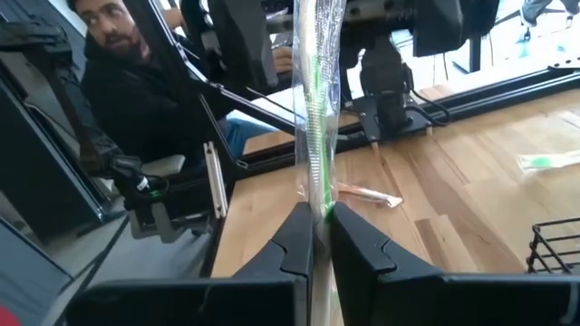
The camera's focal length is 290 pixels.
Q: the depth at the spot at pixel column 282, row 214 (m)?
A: About 0.514m.
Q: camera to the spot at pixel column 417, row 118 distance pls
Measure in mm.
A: About 578mm.
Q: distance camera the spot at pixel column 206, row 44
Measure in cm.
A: About 18.5cm.
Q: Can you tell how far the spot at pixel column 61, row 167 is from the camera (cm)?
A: About 212.3cm.
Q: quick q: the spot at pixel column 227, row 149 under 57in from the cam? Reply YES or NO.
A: YES.
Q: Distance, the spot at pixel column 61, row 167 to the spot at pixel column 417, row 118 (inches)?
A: About 98.4in.
